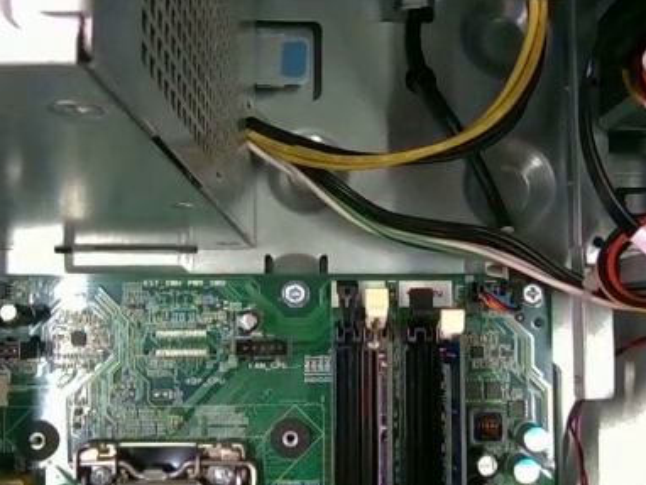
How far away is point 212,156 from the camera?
0.138 meters

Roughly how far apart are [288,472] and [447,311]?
6.8 centimetres

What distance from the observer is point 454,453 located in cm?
17.9

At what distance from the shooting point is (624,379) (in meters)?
0.218

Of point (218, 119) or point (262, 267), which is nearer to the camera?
point (218, 119)

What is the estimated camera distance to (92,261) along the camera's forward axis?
0.689 ft

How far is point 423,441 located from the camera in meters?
0.189

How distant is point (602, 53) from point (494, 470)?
12.0cm

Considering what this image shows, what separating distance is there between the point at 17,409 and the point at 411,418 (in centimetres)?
11.7

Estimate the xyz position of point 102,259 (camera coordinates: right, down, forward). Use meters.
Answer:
(-0.068, 0.006, 0.210)

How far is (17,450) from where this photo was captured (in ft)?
0.651

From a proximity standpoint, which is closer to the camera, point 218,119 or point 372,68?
point 218,119

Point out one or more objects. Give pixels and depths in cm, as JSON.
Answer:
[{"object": "memory sockets", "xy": [355, 384], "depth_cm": 19.7}]

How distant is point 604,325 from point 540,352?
24 mm

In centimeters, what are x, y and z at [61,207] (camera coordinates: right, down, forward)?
(-5.5, -0.7, 14.5)

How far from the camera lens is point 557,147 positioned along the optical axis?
0.221 meters

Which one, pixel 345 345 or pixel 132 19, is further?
pixel 345 345

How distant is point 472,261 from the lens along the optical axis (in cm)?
20.9
